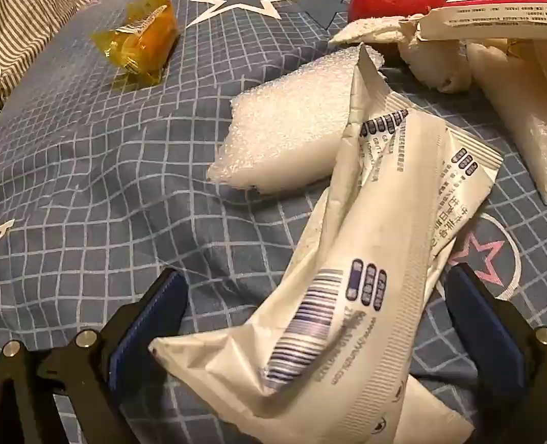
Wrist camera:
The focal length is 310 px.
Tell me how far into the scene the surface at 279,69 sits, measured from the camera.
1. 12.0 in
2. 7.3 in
2

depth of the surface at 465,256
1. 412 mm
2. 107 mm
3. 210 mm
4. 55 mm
2

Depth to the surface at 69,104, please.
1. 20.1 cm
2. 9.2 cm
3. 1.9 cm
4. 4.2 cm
1

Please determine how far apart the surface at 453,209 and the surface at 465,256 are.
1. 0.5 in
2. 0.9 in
2

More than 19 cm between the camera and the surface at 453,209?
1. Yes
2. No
2

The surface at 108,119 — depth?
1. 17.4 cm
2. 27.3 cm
1

